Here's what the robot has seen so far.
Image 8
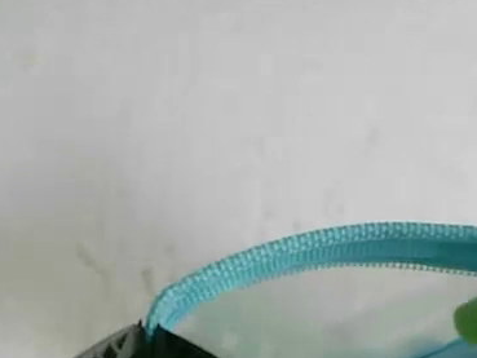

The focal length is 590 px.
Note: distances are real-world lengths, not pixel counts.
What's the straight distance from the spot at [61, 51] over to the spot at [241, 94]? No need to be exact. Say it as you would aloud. Ten centimetres
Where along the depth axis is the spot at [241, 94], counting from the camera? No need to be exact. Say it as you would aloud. Thirty-two centimetres
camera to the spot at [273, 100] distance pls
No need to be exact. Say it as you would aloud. Thirty-two centimetres
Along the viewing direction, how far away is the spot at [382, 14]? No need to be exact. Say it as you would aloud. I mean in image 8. Thirty-four centimetres
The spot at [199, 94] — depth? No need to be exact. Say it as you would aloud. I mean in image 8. Thirty-two centimetres
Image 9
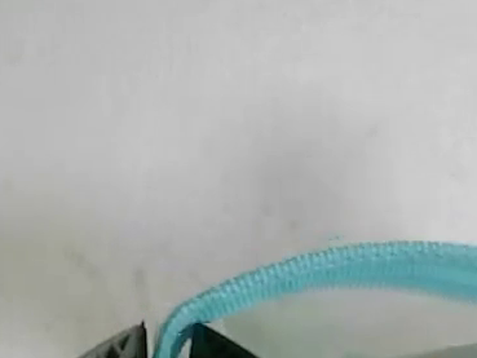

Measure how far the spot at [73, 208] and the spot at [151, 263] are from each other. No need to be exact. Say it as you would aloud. Five centimetres
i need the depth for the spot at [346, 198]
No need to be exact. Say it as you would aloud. Thirty-two centimetres
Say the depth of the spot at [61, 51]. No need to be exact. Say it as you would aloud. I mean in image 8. Thirty-one centimetres
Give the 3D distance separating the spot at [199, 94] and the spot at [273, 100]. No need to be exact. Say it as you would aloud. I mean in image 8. Four centimetres
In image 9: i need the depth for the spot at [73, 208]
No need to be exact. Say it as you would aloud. Thirty centimetres
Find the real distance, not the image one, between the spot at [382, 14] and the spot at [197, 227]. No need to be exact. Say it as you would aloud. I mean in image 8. Fifteen centimetres
